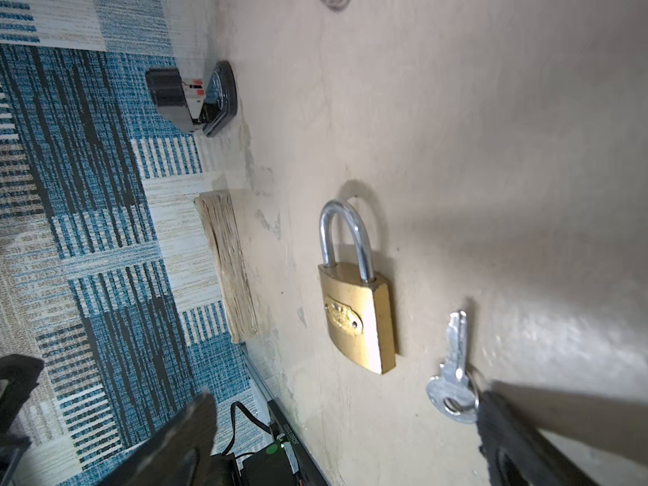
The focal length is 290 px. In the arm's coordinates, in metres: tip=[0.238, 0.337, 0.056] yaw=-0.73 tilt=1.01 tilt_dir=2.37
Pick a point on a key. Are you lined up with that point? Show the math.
Key: pixel (451, 395)
Spot straight below the gripper: (430, 359)
Offset right in the picture ≈ 0.012 m
Offset up in the picture ≈ -0.007 m
Picture right, in the arm's axes = (cos(yaw), sin(yaw)) = (cos(-0.73), sin(-0.73)) = (0.745, -0.667)
Picture up, in the arm's axes = (-sin(yaw), cos(yaw)) = (0.667, 0.745)
Move = offset right * picture right + offset up * picture up = 0.012 * (0.745, -0.667) + (-0.007) * (0.667, 0.745) = (0.004, -0.013) m
Goal = tip + move = (0.238, 0.337) + (0.004, -0.013) = (0.242, 0.324) m
Length of the move = sqrt(0.004^2 + (-0.013)^2) = 0.014 m
Lined up (within 0.02 m)? 0.014 < 0.02, so yes
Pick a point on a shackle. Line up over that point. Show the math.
Shackle: pixel (342, 208)
Spot straight below the gripper: (430, 359)
Offset right in the picture ≈ -0.047 m
Offset up in the picture ≈ 0.049 m
Picture right, in the arm's axes = (cos(yaw), sin(yaw)) = (cos(-0.73), sin(-0.73)) = (0.745, -0.667)
Picture up, in the arm's axes = (-sin(yaw), cos(yaw)) = (0.667, 0.745)
Move = offset right * picture right + offset up * picture up = -0.047 * (0.745, -0.667) + 0.049 * (0.667, 0.745) = (-0.002, 0.068) m
Goal = tip + move = (0.238, 0.337) + (-0.002, 0.068) = (0.236, 0.405) m
Length of the move = sqrt((-0.002)^2 + 0.068^2) = 0.068 m
Already lined up (within 0.02 m)? 0.068 >= 0.02, so no
